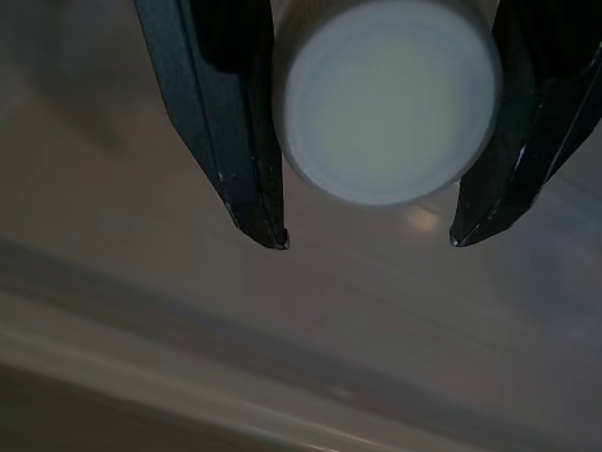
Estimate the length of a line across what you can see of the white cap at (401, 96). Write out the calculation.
True size ≈ 3.3 cm
Endpoints: (274, 96), (500, 96)
Size in the image = 500 - 274 = 226 px
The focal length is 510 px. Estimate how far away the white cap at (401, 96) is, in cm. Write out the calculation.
Distance = focal length * true size / size in the image = 510 * 3.3 / 226 = 7.4 cm
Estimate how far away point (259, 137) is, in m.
0.074
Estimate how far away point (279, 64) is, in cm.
7.4
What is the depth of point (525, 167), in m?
0.076
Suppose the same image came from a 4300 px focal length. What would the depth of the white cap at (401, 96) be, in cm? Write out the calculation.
Distance = focal length * true size / size in the image = 4300 * 3.3 / 226 = 62.8 cm
